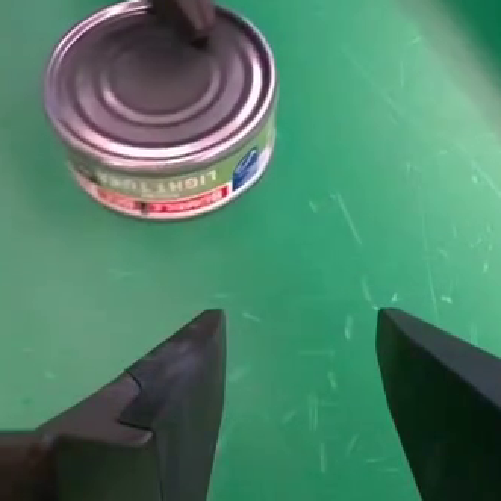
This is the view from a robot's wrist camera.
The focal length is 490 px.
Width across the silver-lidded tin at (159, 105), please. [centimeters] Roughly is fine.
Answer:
approximately 8 cm
